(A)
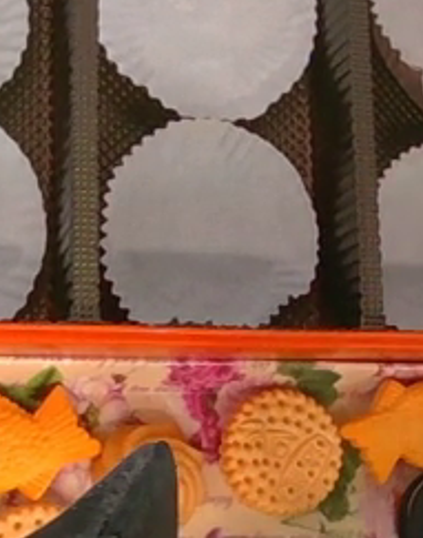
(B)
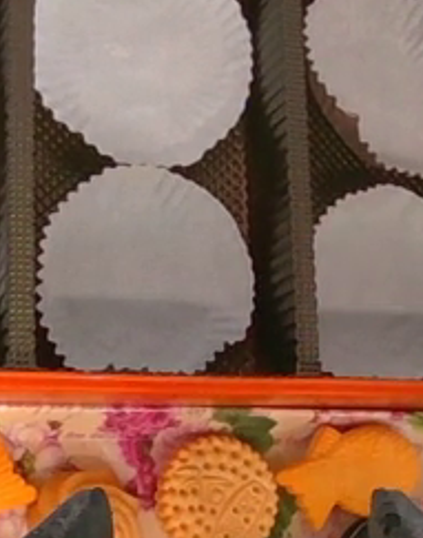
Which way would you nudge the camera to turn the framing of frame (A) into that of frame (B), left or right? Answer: Right
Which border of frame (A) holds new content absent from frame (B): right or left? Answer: Left
